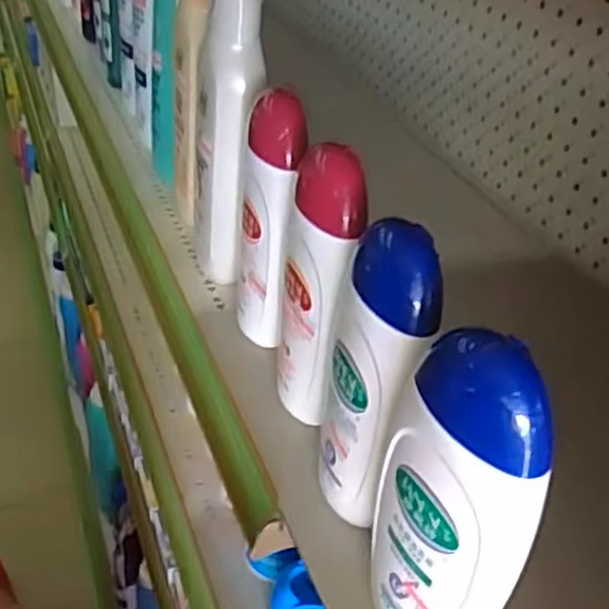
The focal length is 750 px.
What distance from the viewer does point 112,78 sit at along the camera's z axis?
89.9cm

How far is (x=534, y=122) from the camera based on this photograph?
27.05 inches

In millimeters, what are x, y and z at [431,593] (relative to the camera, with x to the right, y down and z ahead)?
(55, 126, 323)

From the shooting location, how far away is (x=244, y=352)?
54.4cm

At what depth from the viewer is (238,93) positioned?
0.50 metres

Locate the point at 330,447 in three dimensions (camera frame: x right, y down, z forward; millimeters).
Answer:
(14, 79, 407)

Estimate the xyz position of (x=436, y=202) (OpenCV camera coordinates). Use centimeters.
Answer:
(14.2, -10.9, 81.1)

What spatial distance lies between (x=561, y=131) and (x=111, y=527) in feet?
3.67

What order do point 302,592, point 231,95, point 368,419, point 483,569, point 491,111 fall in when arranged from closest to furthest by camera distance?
point 483,569
point 368,419
point 231,95
point 302,592
point 491,111

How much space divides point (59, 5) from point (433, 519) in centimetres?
101.4

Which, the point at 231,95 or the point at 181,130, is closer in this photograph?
the point at 231,95

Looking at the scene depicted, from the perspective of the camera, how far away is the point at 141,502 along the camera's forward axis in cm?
109.9

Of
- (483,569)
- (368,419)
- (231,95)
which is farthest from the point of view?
(231,95)

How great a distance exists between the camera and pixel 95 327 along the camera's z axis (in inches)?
53.83

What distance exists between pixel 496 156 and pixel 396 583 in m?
0.51

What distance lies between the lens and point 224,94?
49.9cm

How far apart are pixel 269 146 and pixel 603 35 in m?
0.30

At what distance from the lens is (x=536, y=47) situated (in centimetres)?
67.0

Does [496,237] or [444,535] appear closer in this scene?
[444,535]

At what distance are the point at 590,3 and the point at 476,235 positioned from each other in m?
0.25

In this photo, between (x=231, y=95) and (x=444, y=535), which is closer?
(x=444, y=535)

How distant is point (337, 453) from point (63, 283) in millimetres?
1525

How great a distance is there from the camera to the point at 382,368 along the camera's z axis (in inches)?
13.45
